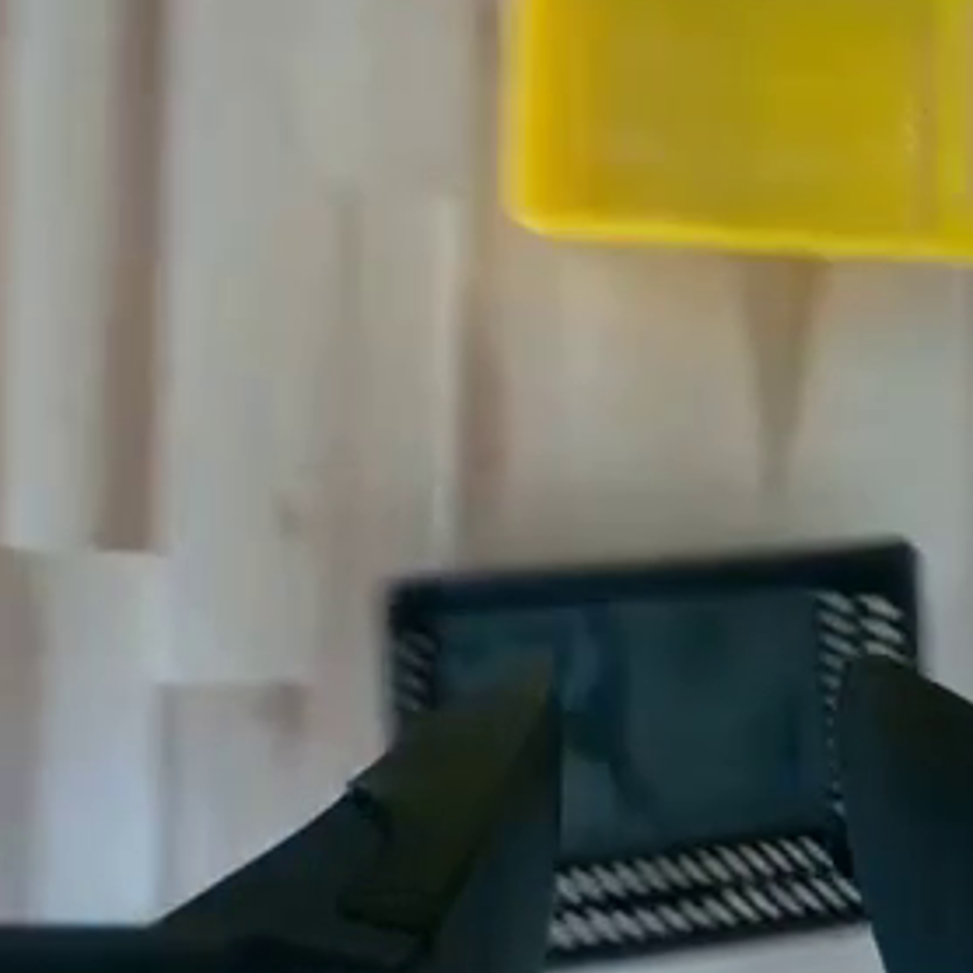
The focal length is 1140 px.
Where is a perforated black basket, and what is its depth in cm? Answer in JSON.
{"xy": [656, 743], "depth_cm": 36.9}
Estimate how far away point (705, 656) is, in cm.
37.3
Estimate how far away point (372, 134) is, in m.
0.349
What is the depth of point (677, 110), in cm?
36.9
